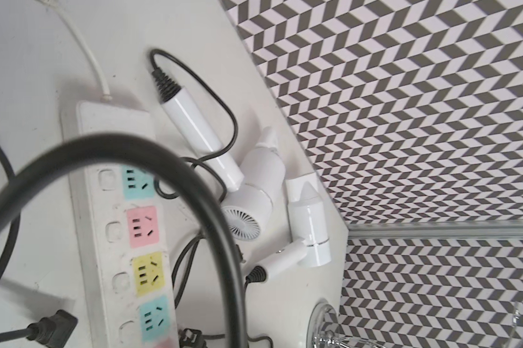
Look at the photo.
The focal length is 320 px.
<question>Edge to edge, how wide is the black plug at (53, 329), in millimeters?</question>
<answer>26</answer>
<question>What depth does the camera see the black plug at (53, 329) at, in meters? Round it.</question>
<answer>0.24</answer>
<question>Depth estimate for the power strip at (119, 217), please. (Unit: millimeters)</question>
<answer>291</answer>
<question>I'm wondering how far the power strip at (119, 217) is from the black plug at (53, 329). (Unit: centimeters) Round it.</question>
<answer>10</answer>
